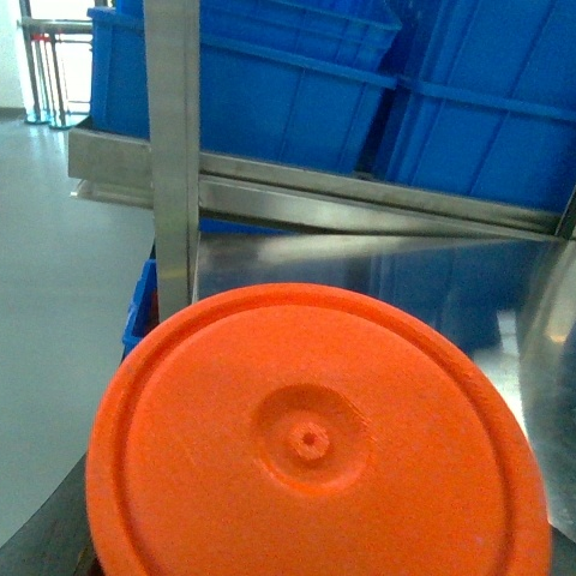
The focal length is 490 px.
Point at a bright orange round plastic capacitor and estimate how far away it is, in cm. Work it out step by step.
Pixel: (293, 429)
Opposite edges: (94, 430), (520, 430)
Size in the image = 520 - 94 = 426 px
Real size: about 5.8 cm
Depth = focal length * real size / size in the image = 490 * 5.8 / 426 = 6.7 cm
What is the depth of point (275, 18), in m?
0.692
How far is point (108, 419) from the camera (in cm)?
6.6
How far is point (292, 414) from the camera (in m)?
0.067
